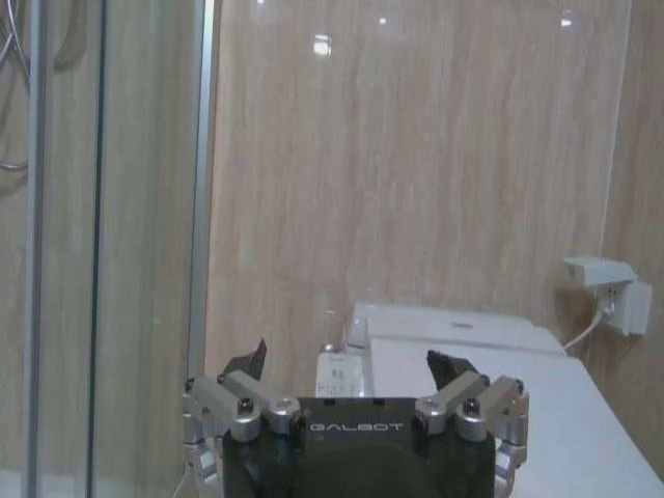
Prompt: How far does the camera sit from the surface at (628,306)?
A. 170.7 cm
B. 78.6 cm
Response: B

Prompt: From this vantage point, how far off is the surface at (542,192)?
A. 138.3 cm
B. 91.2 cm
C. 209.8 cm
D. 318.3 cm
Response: B

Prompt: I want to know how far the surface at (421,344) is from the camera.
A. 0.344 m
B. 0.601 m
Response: B

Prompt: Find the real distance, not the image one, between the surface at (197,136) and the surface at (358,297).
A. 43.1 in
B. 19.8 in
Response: B

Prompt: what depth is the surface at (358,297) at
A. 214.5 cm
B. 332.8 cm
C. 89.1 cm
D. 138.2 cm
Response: C

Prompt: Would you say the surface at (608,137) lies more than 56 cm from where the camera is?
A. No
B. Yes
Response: B

